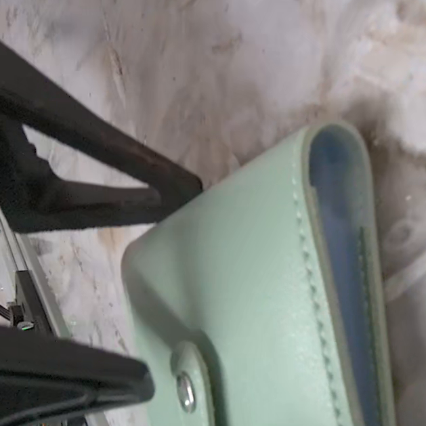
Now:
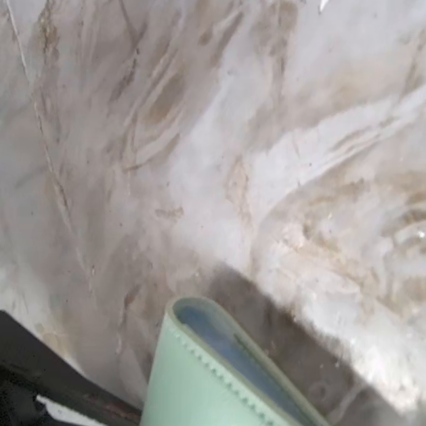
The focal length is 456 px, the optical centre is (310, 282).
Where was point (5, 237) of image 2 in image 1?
hidden
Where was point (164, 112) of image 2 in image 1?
out of view
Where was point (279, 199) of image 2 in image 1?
out of view
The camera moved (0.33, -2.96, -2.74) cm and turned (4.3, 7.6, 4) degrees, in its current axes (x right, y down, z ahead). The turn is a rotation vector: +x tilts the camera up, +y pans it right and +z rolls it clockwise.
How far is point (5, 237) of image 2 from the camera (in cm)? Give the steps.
Match in image 1: hidden, so can't triangulate
Depth by eye: about 29.5 cm
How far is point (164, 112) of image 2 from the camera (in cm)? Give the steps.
Match in image 1: out of view, so can't triangulate
Depth by eye: about 16.0 cm
